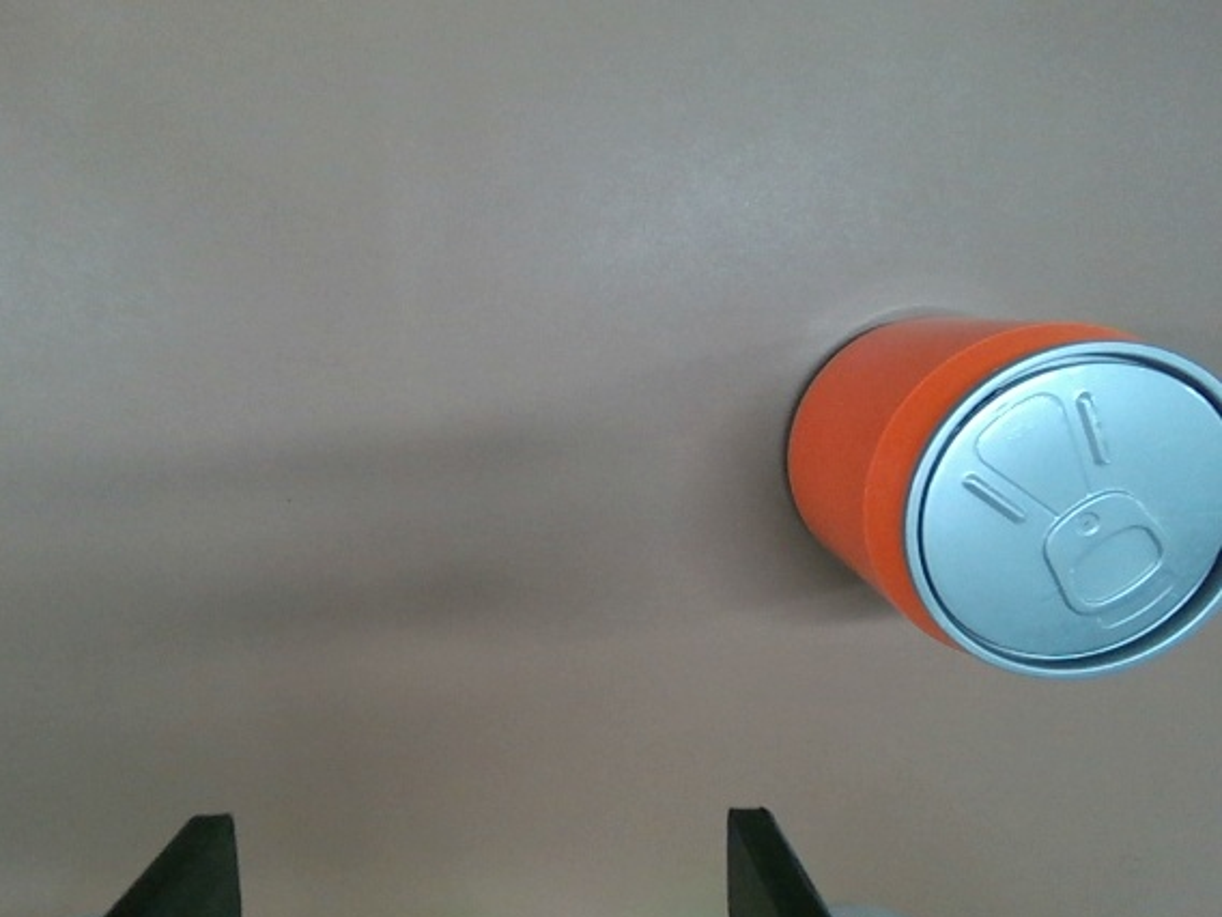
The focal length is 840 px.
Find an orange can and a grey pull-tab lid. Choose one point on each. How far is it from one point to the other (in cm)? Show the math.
Orange can: pixel (1010, 474), depth ~ 39.1 cm
Grey pull-tab lid: pixel (1066, 494), depth ~ 39.0 cm
Gap across the image ~ 2.8 cm
Depth gap = 39.1 - 39.0 = 0.1 cm
Distance = sqrt(gap across the image**2 + depth gap**2) = sqrt(2.8**2 + 0.1**2) = 2.8 cm
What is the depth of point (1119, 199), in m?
0.54
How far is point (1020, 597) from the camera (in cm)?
40.4
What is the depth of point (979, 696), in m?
0.63
